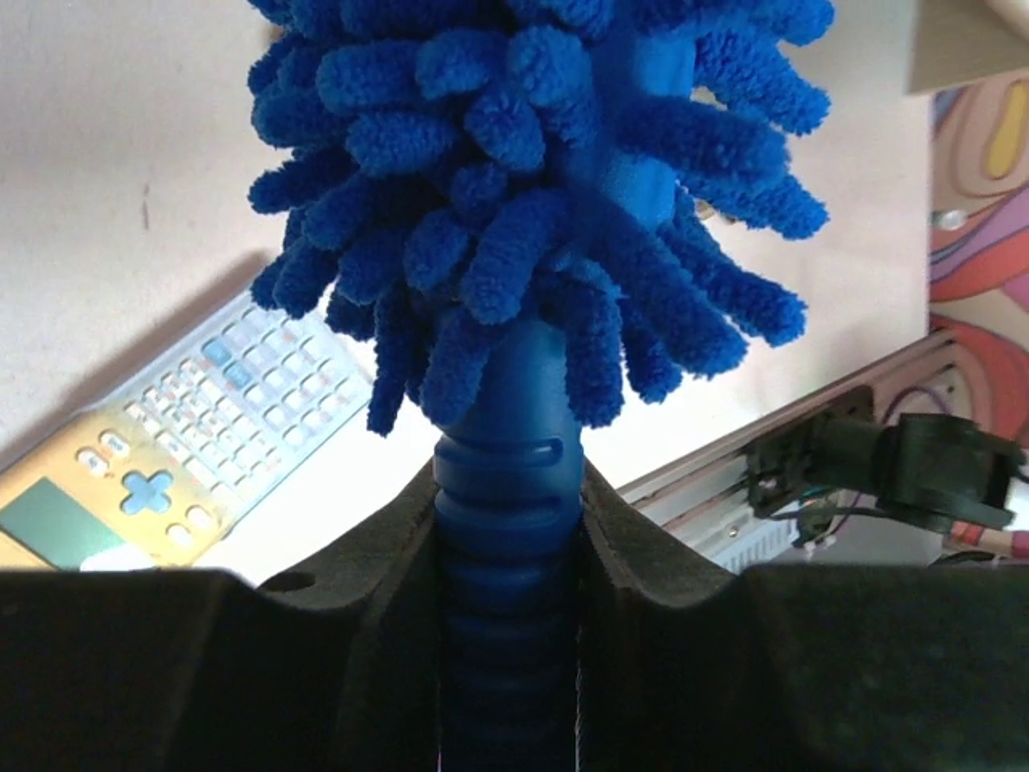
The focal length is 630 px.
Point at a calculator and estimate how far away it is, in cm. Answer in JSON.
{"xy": [158, 467], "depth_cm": 25.8}
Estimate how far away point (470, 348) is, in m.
0.090
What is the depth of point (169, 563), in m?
0.266
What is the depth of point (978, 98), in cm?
66.3
